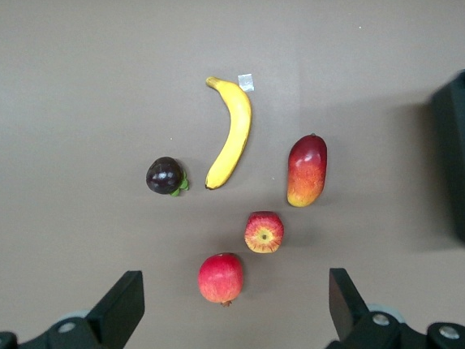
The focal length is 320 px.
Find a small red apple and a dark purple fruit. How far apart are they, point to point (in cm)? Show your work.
Small red apple: at (265, 229), depth ≈ 50.2 cm
Dark purple fruit: at (166, 178), depth ≈ 50.7 cm
Offset across the image ≈ 17.9 cm
Depth offset = 50.7 − 50.2 = 0.5 cm
Total distance = √(offset across the image² + depth offset²) = √(17.9² + 0.5²) = 17.9 cm
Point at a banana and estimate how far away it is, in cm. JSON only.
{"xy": [236, 101], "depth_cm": 51.0}
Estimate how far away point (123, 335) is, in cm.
12.6
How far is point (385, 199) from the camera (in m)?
0.553
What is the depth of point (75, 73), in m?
0.547
